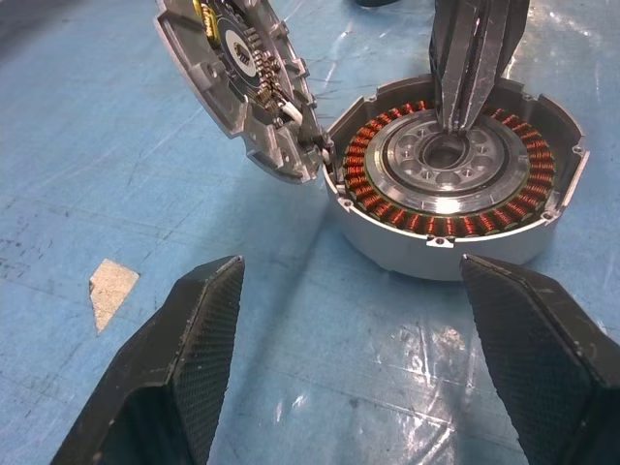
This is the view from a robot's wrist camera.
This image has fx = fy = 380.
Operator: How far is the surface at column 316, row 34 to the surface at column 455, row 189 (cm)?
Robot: 20.4 centimetres
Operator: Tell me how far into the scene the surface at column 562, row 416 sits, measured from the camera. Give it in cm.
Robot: 6.4 centimetres
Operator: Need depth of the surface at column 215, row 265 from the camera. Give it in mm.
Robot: 93 millimetres
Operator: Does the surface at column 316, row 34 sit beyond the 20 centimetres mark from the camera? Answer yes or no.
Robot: yes
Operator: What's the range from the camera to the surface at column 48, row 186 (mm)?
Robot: 219 millimetres
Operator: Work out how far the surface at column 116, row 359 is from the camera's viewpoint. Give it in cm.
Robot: 6.4 centimetres
